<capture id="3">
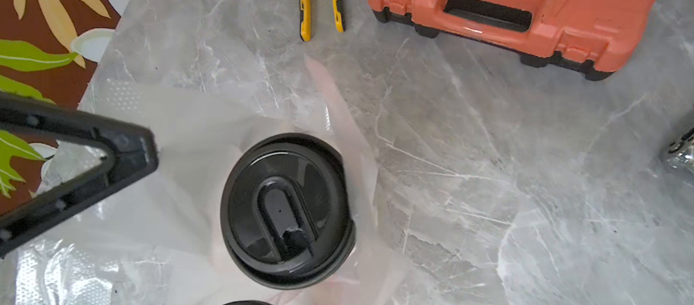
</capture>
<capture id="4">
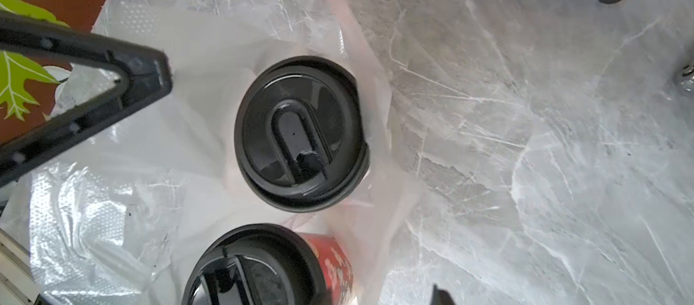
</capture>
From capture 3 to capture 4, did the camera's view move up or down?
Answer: Down
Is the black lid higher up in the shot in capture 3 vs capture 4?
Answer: No
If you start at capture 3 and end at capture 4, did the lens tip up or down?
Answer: Down
